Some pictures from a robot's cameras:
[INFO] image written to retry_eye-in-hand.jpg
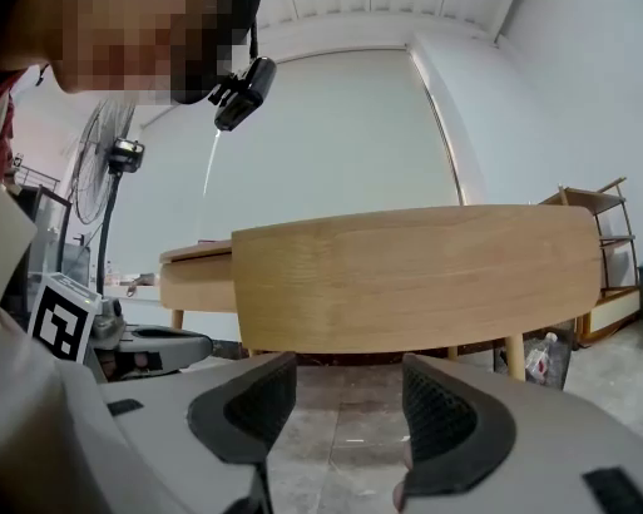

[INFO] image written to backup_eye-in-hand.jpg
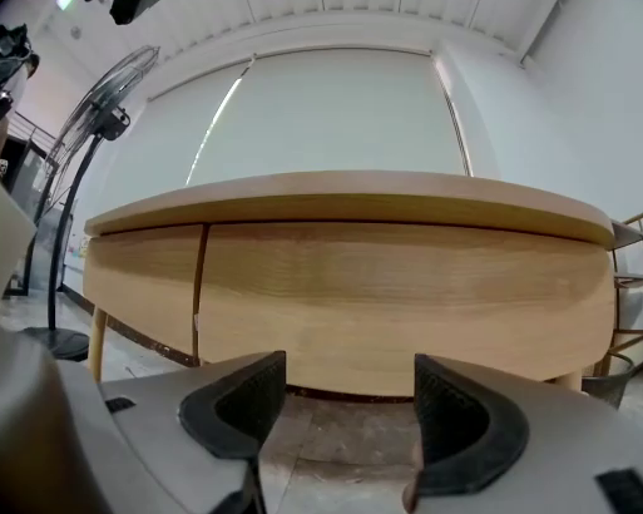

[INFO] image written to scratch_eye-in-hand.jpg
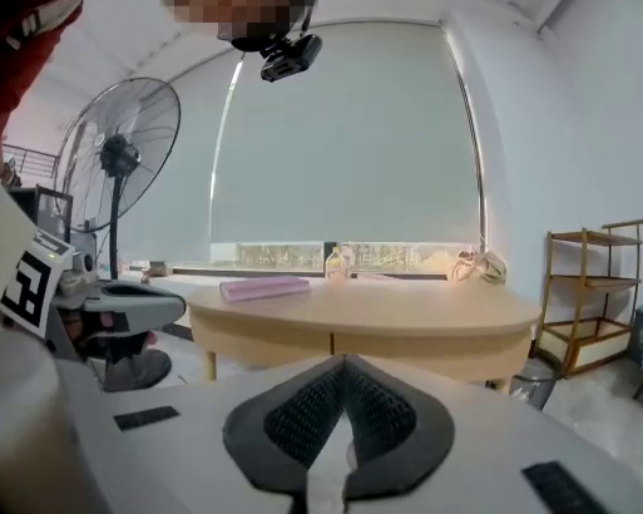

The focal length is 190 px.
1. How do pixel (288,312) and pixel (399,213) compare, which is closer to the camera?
pixel (288,312)
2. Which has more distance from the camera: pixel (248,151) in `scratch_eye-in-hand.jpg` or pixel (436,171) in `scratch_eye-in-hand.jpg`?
pixel (248,151) in `scratch_eye-in-hand.jpg`
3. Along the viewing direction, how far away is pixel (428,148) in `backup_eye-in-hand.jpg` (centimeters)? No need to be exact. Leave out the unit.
91
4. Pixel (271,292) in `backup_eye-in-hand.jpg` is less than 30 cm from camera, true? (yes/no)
Yes.
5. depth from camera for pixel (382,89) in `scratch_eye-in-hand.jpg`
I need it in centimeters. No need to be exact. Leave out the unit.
95
